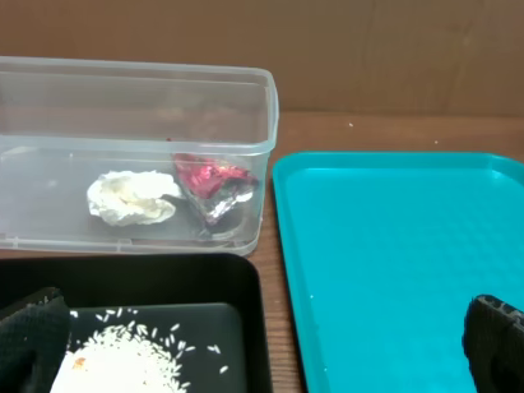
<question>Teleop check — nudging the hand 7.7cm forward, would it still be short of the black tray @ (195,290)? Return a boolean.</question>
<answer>true</answer>
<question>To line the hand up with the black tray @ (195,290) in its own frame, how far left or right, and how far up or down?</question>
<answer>It's 5.1cm left and 13.6cm down in the gripper's frame.</answer>
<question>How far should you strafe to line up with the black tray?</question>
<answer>Something like 5.1cm left.</answer>
